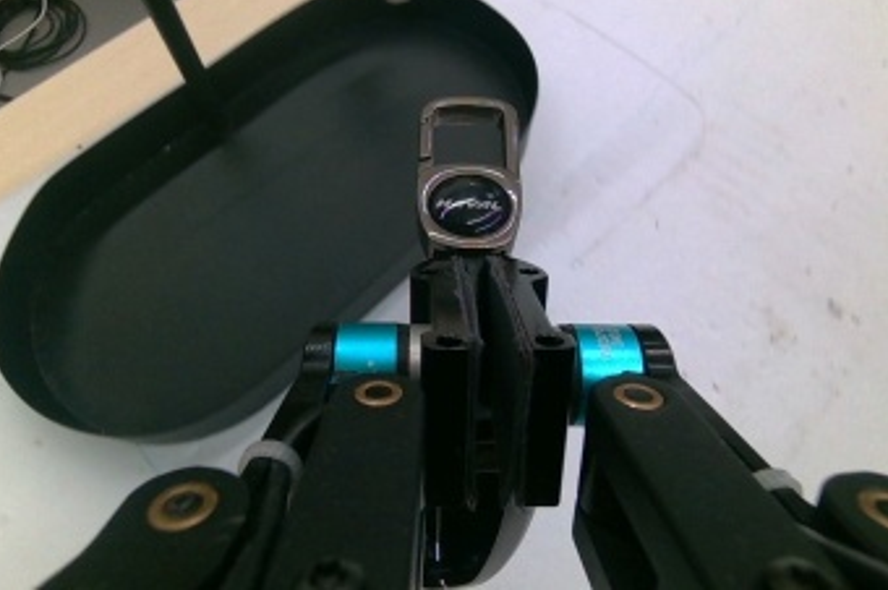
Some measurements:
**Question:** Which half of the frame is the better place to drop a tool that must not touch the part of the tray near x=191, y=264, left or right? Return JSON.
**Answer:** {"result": "right"}

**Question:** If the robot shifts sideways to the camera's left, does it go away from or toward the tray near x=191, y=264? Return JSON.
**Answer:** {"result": "toward"}

